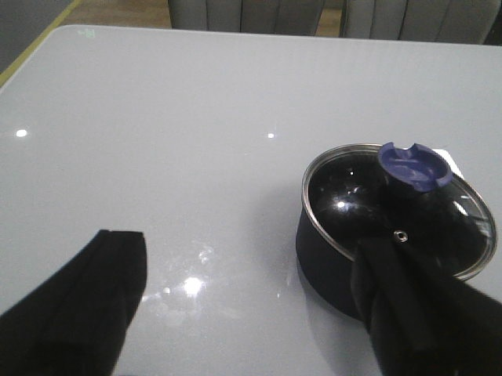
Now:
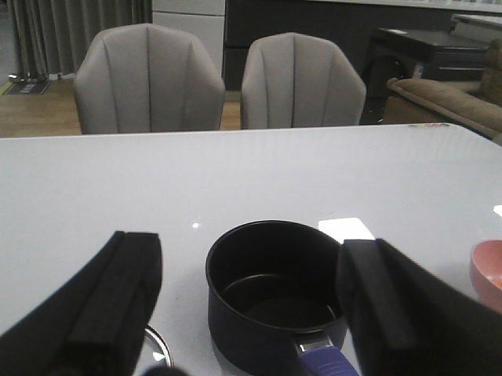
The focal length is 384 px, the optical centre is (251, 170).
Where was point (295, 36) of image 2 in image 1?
out of view
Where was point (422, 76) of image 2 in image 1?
out of view
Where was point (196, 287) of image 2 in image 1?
[282, 206]
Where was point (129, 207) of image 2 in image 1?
[216, 112]
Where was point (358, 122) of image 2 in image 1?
[481, 42]
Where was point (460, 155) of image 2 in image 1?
out of view
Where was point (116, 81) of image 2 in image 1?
out of view
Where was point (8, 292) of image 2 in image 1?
[99, 182]
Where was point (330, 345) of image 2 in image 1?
hidden
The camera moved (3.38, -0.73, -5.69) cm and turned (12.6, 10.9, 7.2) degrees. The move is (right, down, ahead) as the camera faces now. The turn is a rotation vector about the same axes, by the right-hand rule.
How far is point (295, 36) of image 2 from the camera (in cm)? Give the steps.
Match in image 1: out of view, so can't triangulate
Depth ≈ 144.8 cm
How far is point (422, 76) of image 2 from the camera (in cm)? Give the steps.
Match in image 1: out of view, so can't triangulate
Depth ≈ 197.0 cm
